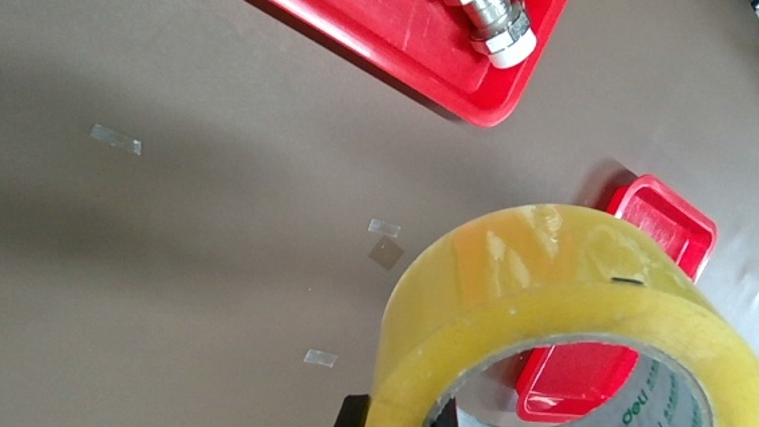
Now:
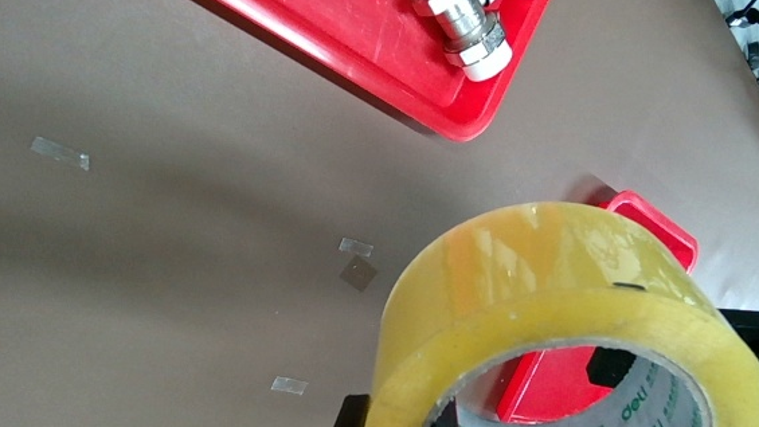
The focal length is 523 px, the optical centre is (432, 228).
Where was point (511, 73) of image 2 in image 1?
[535, 60]
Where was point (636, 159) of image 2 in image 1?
[656, 143]
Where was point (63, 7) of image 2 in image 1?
[119, 3]
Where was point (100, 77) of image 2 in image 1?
[150, 67]
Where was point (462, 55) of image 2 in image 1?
[488, 43]
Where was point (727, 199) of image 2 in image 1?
[748, 183]
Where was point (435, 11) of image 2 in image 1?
[463, 1]
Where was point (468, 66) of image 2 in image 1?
[493, 54]
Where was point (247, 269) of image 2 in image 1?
[283, 248]
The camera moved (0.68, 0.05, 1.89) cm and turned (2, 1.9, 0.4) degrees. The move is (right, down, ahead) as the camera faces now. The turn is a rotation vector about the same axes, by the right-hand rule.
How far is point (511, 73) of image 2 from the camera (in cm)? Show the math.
Same point in image 1: (535, 60)
Lens distortion: small
Without the rotation = (535, 60) rotated by (-2, -1.9, -0.4) degrees = (515, 80)
Disparity in y = 80 - 73 = 7 px, too small to triangulate
Depth by eye: about 43.6 cm
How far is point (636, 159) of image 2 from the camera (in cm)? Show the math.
Same point in image 1: (656, 143)
Lens distortion: small
Without the rotation = (656, 143) rotated by (-2, -1.9, -0.4) degrees = (634, 161)
Disparity in x = 634 - 636 = -2 px, too small to triangulate
Depth by eye: about 63.3 cm
